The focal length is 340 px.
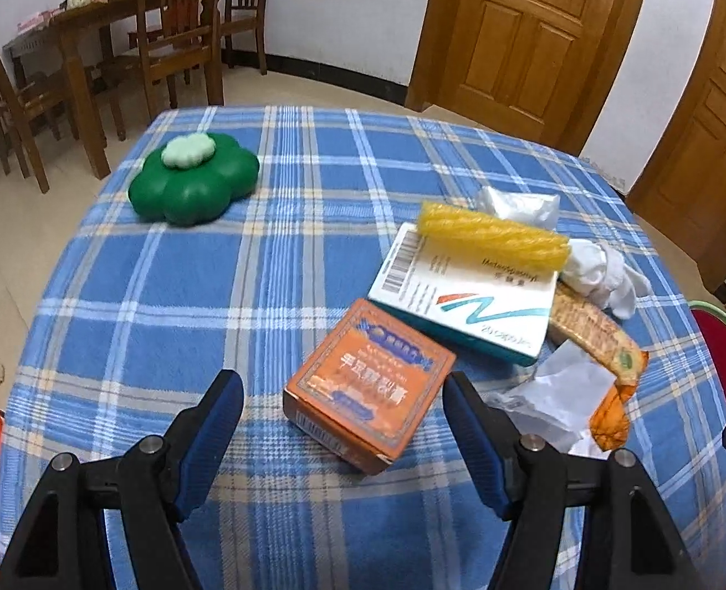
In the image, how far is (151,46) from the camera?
0.77 meters

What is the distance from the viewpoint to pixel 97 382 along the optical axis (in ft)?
0.42

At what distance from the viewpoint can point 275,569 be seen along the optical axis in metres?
0.10

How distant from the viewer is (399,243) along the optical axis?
17.6 centimetres

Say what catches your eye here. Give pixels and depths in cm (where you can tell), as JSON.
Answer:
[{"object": "white cloth", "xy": [599, 268], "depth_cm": 17.7}, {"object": "white box", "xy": [468, 301], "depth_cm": 15.6}, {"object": "blue plaid cloth", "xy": [184, 274], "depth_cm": 17.6}, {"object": "orange box", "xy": [370, 401], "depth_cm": 10.7}, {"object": "orange wrapper", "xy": [599, 340], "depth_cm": 16.7}, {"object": "yellow foam net", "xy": [491, 235]}]

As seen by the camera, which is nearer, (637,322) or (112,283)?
(112,283)

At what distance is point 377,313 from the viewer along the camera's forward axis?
12.8 cm

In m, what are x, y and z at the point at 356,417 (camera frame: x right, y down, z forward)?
(-0.002, 0.039, 0.103)

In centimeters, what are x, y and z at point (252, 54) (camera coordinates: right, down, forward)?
(-71.9, -160.3, 177.0)

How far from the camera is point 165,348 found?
14.8cm

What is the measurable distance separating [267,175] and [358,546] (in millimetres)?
244

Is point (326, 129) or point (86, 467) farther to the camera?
point (326, 129)

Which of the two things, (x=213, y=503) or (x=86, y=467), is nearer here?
(x=86, y=467)

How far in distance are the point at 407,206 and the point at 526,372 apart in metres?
0.14

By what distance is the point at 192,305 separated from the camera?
165 millimetres

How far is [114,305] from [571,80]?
202.0 centimetres

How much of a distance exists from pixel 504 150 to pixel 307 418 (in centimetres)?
35.0

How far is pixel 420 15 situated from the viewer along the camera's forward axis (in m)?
1.27
